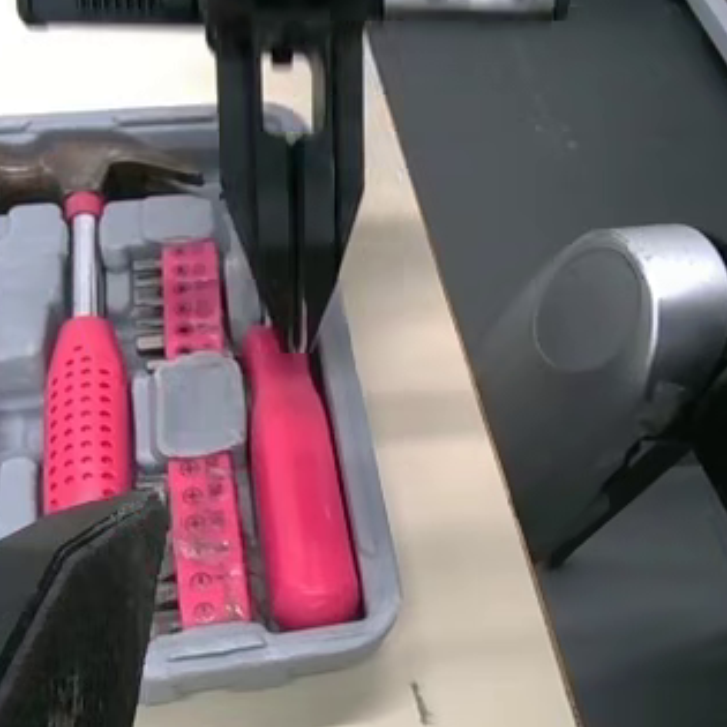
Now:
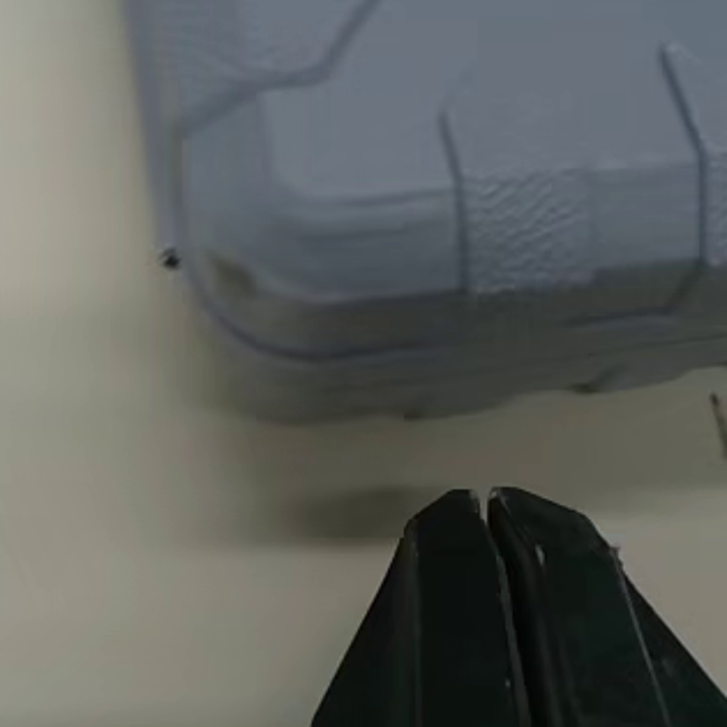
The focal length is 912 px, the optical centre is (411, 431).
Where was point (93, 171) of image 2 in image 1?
hidden
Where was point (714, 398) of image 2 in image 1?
[414, 685]
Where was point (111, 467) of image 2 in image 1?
out of view
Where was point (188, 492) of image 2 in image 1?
out of view
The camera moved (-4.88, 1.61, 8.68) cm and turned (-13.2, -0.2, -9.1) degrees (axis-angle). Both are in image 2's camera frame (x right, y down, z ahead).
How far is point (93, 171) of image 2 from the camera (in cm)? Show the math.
In image 1: hidden, so can't triangulate
Estimated depth ≈ 12.2 cm
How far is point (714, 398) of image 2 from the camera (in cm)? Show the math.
In image 1: (414, 685)
Lens distortion: small
Corrected for the turn = (414, 685) rotated by (13.2, 0.2, 9.1) degrees = (395, 467)
Shift in x = 395 − 714 = -319 px
Pixels from centre = 395 − 411 = -16 px
Depth = (focal length × move right − pixels from centre × move ahead) / shift = (912 × (-4.88) − (-16) × 8.68) / (-319) = (-4450.56 − (-138.88)) / (-319) = -4311.68 / (-319) = 13.5 cm
